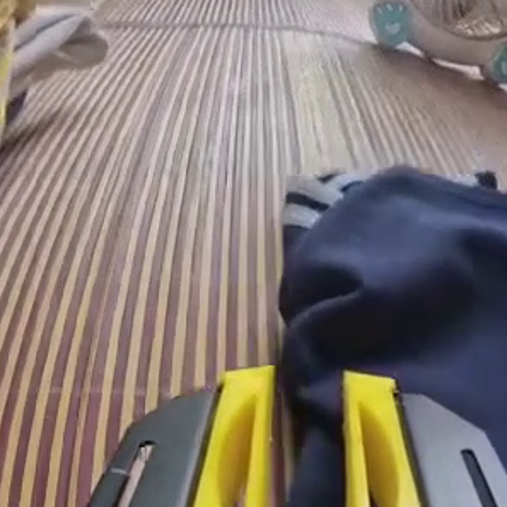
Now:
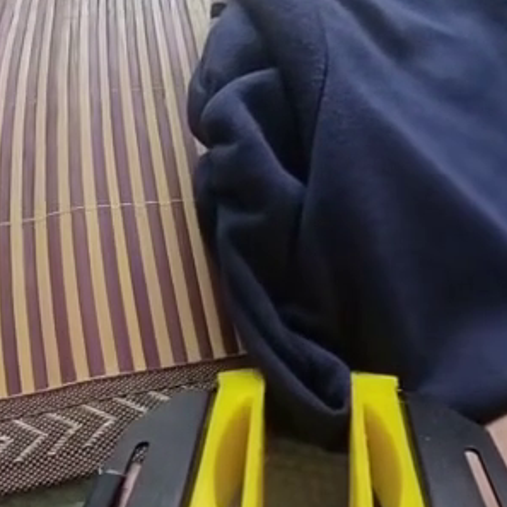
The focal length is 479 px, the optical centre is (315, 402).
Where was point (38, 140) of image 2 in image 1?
[158, 316]
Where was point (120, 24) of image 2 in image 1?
[243, 208]
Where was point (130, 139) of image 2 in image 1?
[242, 333]
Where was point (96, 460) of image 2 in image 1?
out of view
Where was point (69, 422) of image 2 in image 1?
out of view
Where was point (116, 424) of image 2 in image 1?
out of view
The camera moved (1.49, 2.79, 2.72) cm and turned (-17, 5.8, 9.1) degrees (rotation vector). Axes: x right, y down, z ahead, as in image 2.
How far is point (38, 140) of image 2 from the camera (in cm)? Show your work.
In image 1: (158, 316)
Lens distortion: too large to triangulate
Depth by eye ≈ 19.7 cm
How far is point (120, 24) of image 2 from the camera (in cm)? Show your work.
In image 1: (243, 208)
Lens distortion: too large to triangulate
Depth by eye ≈ 23.2 cm
